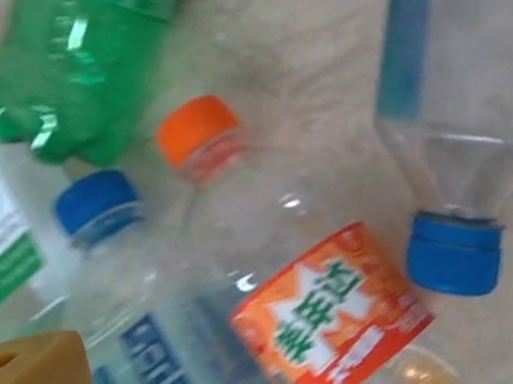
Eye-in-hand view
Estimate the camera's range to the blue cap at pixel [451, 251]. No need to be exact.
20 centimetres

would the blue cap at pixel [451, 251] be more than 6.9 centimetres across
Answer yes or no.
no

